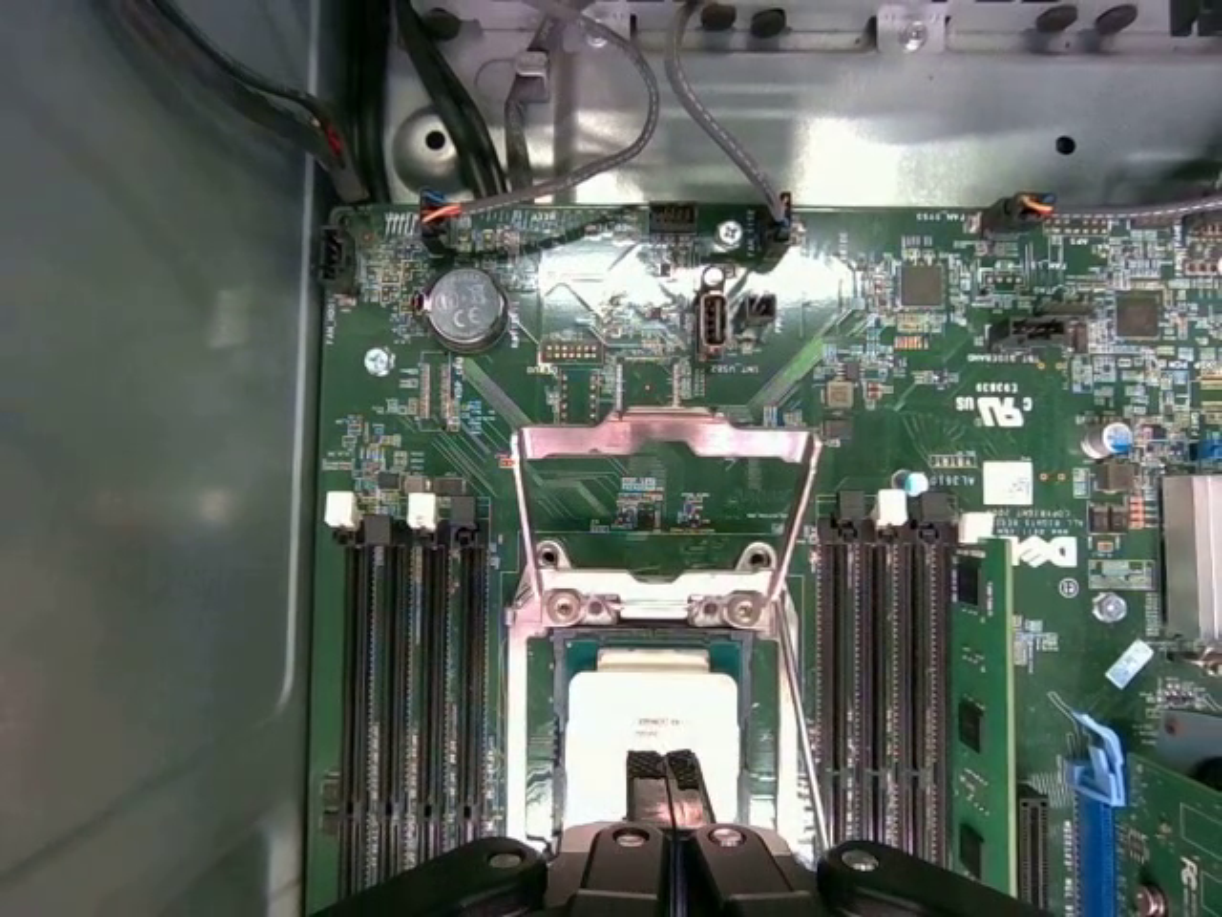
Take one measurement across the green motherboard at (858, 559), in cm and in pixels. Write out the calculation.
True span ≈ 22.4 cm
Endpoints: (318, 556), (1162, 562)
Span in pixels = √((1162 - 318)² + (562 - 556)²) = 844 px
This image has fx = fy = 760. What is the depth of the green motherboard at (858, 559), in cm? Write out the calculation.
Depth = focal length × true span / span in pixels = 760 × 22.4 / 844 = 20.2 cm
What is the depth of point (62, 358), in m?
0.114
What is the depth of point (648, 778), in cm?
13.7
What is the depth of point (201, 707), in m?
0.155
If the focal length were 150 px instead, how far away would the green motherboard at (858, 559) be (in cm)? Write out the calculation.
Depth = focal length × true span / span in pixels = 150 × 22.4 / 844 = 4.0 cm
